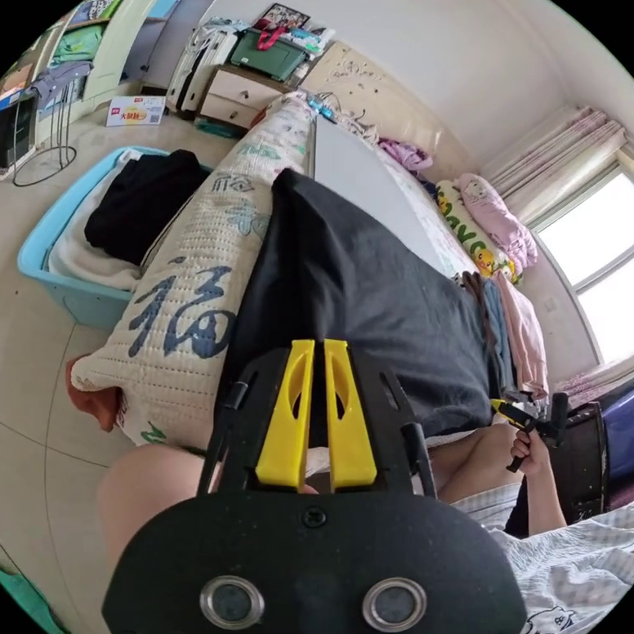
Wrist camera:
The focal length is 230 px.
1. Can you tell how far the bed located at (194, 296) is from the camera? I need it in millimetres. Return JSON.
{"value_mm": 187}
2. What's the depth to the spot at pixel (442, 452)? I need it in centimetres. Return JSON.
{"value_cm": 53.2}
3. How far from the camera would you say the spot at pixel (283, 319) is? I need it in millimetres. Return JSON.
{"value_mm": 203}
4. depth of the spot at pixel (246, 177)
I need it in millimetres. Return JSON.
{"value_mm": 334}
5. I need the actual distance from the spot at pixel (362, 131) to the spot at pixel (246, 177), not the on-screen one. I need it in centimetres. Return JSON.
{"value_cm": 168.2}
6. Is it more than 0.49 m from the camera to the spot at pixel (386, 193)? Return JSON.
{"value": true}
